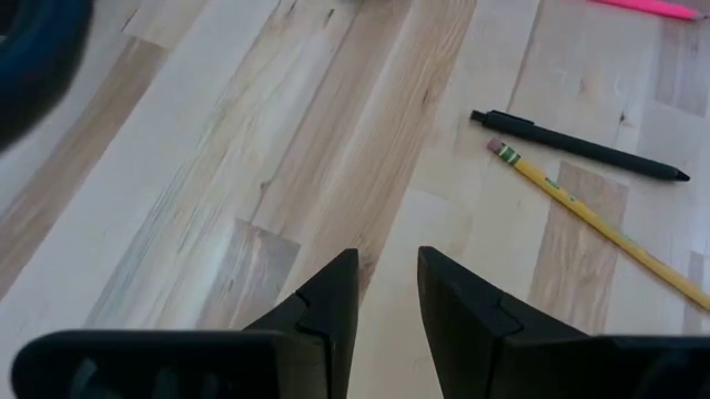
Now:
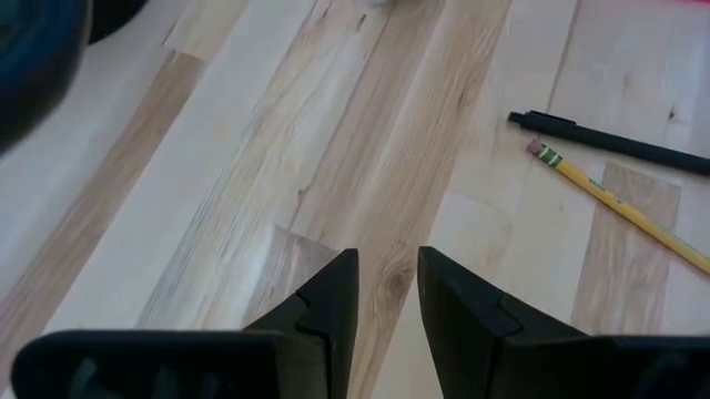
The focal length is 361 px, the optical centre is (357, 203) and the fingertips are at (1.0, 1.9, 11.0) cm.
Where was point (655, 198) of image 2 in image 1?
[605, 197]
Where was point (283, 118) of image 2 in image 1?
[247, 110]
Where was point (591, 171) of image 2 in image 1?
[547, 169]
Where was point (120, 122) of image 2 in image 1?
[74, 109]
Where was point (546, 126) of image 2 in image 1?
[506, 126]
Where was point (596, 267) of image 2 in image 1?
[549, 262]
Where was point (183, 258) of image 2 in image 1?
[140, 250]
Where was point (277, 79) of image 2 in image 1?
[242, 71]
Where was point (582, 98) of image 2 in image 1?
[542, 100]
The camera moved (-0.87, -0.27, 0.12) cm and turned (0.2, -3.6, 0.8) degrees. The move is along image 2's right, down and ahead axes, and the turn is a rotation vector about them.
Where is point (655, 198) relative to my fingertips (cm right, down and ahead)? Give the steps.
Same point in image 1: (605, 197)
Lens distortion: small, but the shift is too small to rely on once the turn is undone
Estimated depth ≈ 21.4 cm
Right of the camera ≈ 17.9 cm
Down from the camera ≈ -0.3 cm
From the fingertips = (right, down, depth) - fingertips = (17.9, -0.3, 21.4) - (1.0, 1.9, 11.0) = (16.9, -2.2, 10.4) cm
Between the fingers? no
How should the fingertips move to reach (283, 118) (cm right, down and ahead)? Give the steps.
Same point in image 1: (247, 110)
Lens distortion: small
With the camera's turn undone = (247, 110) rotated by (-0.2, 3.6, -0.8) degrees = (270, 114)
Disparity in x = 270 - 283 = -13 px
Pixels from centre = 270 - 357 = -87 px
Depth = (focal length · move right - pixels from centre · move ahead) / disparity = (361 · (-0.87) - (-87) · 0.12) / (-13) = (-314.07 - (-10.44)) / (-13) = -303.63 / (-13) = 23.4 cm
Right of the camera = (x - centre x) · depth / focal length = (283 - 357) · 23.4 / 361 = -4.8 cm
Down from the camera = (y - centre y) · depth / focal length = (118 - 203) · 23.4 / 361 = -5.5 cm
From the fingertips = (right, down, depth) - fingertips = (-4.8, -5.5, 23.4) - (1.0, 1.9, 11.0) = (-5.8, -7.4, 12.4) cm
Between the fingers? no
